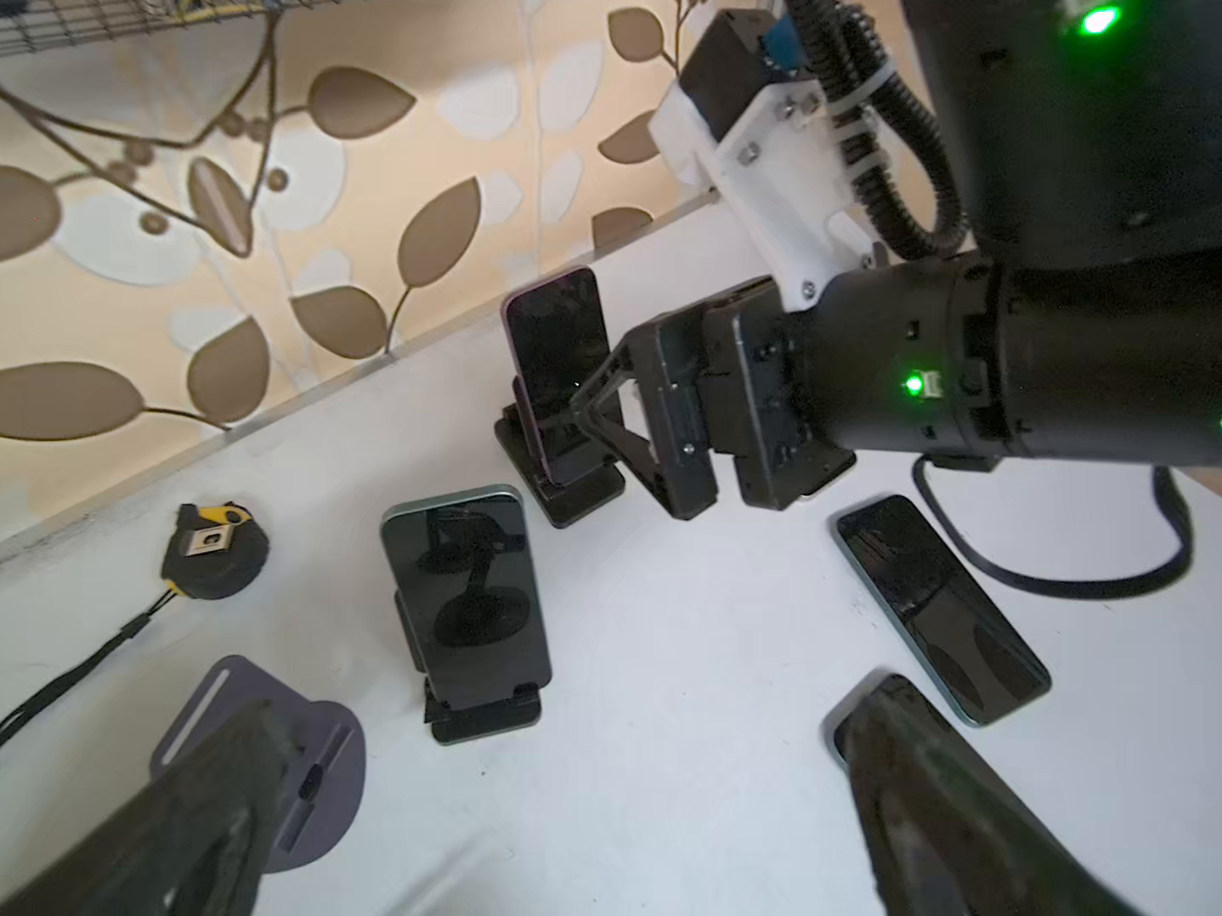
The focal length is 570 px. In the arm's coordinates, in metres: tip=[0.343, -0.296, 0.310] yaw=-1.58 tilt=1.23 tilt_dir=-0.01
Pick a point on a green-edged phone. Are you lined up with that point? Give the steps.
Green-edged phone: pixel (466, 594)
Where the gripper would land, going straight down: (565, 909)
Offset right in the picture: about -0.053 m
Offset up in the picture: about 0.115 m
Picture right, in the arm's axes = (cos(yaw), sin(yaw)) = (cos(-1.58), sin(-1.58)) = (-0.009, -1.000)
Picture up, in the arm's axes = (-sin(yaw), cos(yaw)) = (1.000, -0.009)
Move = offset right * picture right + offset up * picture up = -0.053 * (-0.009, -1.000) + 0.115 * (1.000, -0.009) = (0.115, 0.052) m
Goal = tip + move = (0.343, -0.296) + (0.115, 0.052) = (0.458, -0.244) m
Distance to move = sqrt(0.115^2 + 0.052^2) = 0.126 m
Lined up (within 0.02 m)? 0.126 >= 0.02, so no
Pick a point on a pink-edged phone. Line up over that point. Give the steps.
Pink-edged phone: pixel (556, 356)
Where the gripper would land, going straight down: (565, 909)
Offset right in the picture: about -0.006 m
Offset up in the picture: about 0.267 m
Picture right, in the arm's axes = (cos(yaw), sin(yaw)) = (cos(-1.58), sin(-1.58)) = (-0.009, -1.000)
Picture up, in the arm's axes = (-sin(yaw), cos(yaw)) = (1.000, -0.009)
Move = offset right * picture right + offset up * picture up = -0.006 * (-0.009, -1.000) + 0.267 * (1.000, -0.009) = (0.267, 0.004) m
Goal = tip + move = (0.343, -0.296) + (0.267, 0.004) = (0.610, -0.292) m
Distance to move = sqrt(0.267^2 + 0.004^2) = 0.267 m
Lined up already (within 0.02 m)? 0.267 >= 0.02, so no
